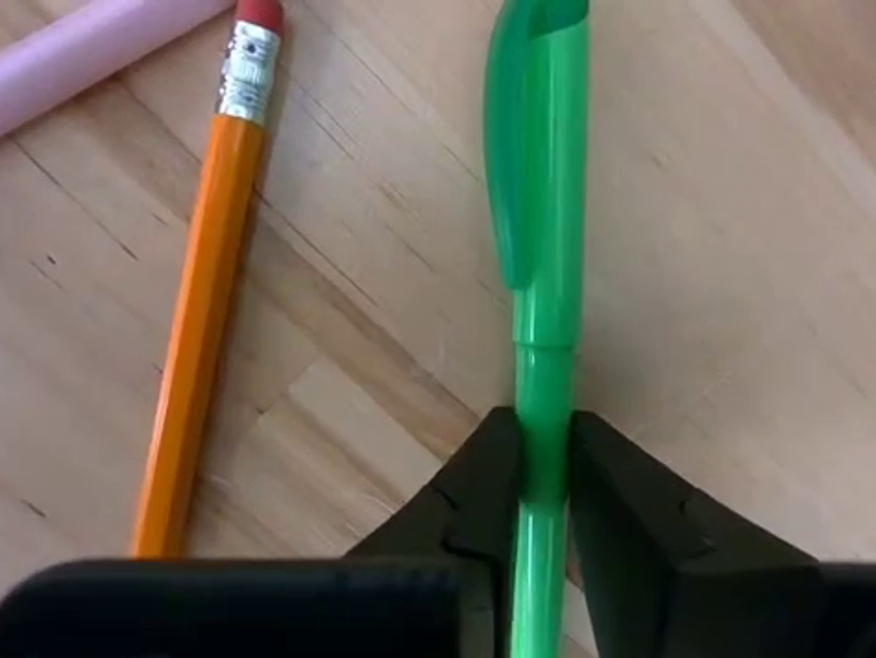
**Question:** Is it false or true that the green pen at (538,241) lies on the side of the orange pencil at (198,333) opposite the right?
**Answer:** false

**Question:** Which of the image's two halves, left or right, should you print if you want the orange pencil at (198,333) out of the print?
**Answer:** right

